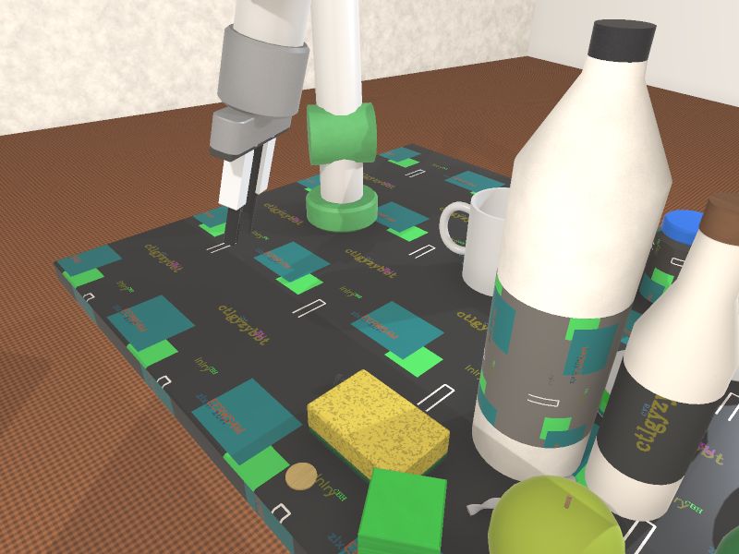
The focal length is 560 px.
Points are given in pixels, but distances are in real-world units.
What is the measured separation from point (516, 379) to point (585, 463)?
11.7 cm

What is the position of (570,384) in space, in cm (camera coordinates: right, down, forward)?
(13.1, 7.0, 36.3)

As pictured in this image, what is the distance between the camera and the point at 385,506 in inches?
13.61

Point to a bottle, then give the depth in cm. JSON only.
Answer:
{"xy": [672, 375], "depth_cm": 32.6}

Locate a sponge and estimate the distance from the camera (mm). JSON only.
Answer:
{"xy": [376, 428], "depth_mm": 422}

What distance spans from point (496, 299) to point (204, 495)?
940mm

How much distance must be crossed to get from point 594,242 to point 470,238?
31.2cm

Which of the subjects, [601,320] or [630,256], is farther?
[601,320]

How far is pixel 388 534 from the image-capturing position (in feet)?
1.083

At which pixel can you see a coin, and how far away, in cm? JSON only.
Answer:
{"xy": [301, 476], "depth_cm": 41.9}

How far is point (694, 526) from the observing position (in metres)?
0.390

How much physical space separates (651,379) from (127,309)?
50.2 cm

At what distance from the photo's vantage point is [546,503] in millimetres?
323

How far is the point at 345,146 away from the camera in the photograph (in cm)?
69.1

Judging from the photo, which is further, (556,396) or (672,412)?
(556,396)

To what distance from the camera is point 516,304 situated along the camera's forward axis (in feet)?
1.154

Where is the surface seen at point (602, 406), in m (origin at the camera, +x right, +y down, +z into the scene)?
(0.195, 0.108, 0.466)

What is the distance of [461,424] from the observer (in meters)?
0.467

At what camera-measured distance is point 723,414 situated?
1.572 feet

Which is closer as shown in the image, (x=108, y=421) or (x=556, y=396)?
(x=556, y=396)
